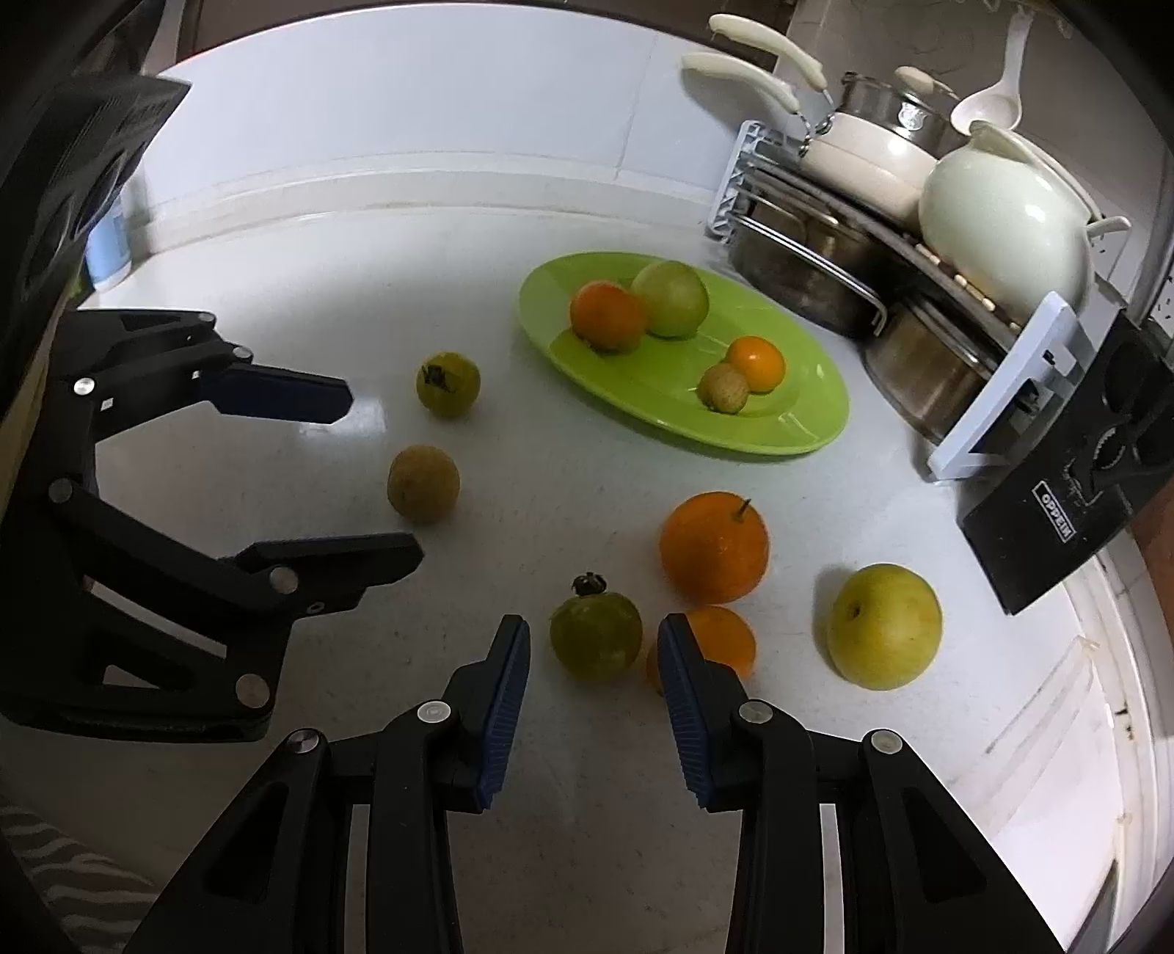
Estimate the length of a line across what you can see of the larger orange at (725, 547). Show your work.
Physical size ≈ 3.8 cm
Edges: (660, 547), (768, 547)
Apparent size = 768 − 660 = 108 px
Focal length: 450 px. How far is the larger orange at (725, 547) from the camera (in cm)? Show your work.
Distance from the camera = focal length × physical size / apparent size = 450 × 3.8 / 108 = 15.8 cm
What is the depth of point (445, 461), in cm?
15.4
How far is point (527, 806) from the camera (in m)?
0.110
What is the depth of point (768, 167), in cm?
33.5
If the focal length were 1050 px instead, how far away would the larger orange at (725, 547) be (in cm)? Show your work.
Distance from the camera = focal length × physical size / apparent size = 1050 × 3.8 / 108 = 36.9 cm
